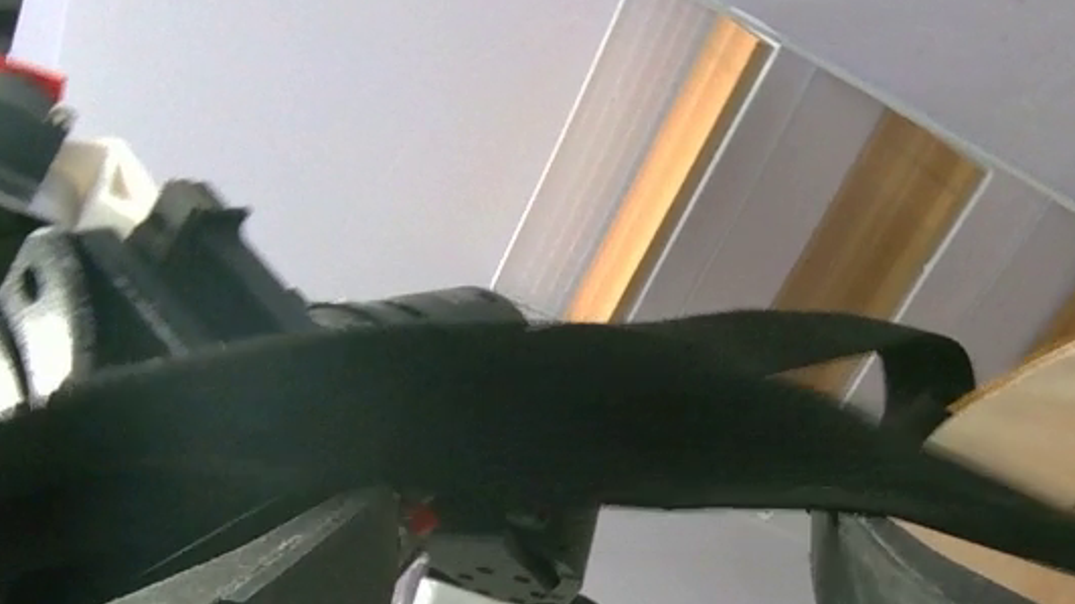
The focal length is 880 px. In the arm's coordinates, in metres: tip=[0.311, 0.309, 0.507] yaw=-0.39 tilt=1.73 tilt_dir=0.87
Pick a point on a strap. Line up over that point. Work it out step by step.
Strap: pixel (571, 400)
Spot straight below the gripper: right of the image
Offset right in the image ≈ 0.019 m (measured parallel to the ground, though from here the point appears left of the landing spot)
Offset up in the image ≈ -0.007 m
Image right, in the arm's axes = (cos(yaw), sin(yaw)) = (cos(-0.39), sin(-0.39)) = (0.925, -0.380)
Image up, in the arm's axes = (-sin(yaw), cos(yaw)) = (0.380, 0.925)
Move = offset right × image right + offset up × image up = 0.019 × (0.925, -0.380) + (-0.007) × (0.380, 0.925) = (0.015, -0.014) m
Goal = tip + move = (0.311, 0.309) + (0.015, -0.014) = (0.326, 0.295) m
Distance to move = √(0.015² + (-0.014)²) = 0.021 m
Lined up before the move (within 0.02 m)? 0.021 ≥ 0.02, so no
